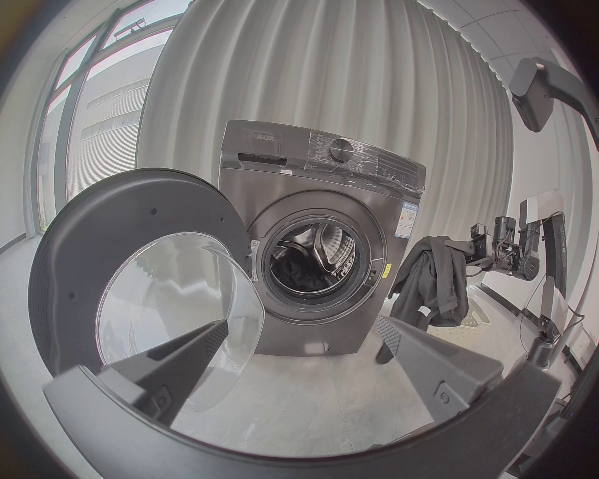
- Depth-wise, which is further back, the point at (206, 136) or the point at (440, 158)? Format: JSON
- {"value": "point at (440, 158)"}
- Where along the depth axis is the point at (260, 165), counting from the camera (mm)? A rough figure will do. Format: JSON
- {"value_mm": 365}
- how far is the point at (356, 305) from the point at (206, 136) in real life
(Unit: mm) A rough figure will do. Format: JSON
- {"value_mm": 990}
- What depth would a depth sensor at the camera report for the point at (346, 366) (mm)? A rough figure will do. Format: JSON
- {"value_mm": 594}
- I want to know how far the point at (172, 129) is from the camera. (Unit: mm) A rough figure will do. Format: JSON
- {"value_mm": 578}
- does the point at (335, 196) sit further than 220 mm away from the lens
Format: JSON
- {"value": true}
